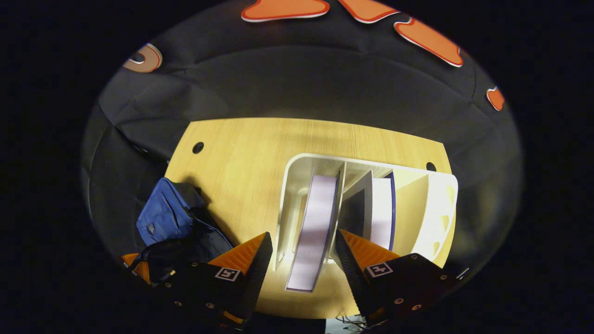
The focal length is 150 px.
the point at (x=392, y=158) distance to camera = 15.7 inches
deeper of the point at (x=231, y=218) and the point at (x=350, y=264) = the point at (x=231, y=218)
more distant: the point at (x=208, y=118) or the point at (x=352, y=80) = the point at (x=208, y=118)
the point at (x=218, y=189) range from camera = 15.5 inches
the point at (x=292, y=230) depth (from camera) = 13.3 inches
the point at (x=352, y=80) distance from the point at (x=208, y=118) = 19.9 inches
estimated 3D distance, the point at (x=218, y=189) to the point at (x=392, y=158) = 21.1 inches
